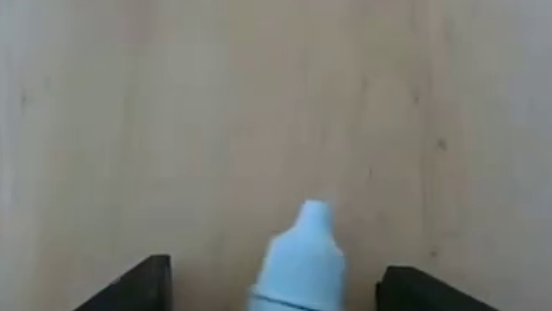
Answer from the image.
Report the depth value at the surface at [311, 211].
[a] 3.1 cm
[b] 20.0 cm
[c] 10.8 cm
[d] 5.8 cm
c

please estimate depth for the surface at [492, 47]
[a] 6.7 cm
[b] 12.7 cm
b

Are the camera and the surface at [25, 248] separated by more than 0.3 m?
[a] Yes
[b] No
b

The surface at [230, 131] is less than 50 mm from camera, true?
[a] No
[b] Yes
a

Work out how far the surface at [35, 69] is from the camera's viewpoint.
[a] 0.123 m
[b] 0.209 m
a

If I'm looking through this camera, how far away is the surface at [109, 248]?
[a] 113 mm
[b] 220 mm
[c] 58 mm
a

